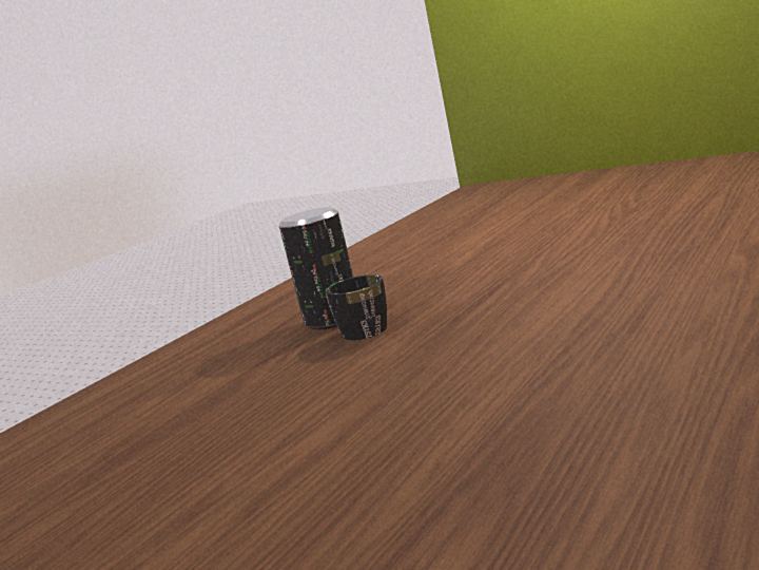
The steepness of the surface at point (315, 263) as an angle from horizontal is 90°.
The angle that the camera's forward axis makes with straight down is 75°.
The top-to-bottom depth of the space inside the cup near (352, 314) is 4.9 cm.
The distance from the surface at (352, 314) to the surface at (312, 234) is 9.9 cm.
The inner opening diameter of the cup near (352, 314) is 5.3 cm.
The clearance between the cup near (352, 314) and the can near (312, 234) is 1.0 cm.
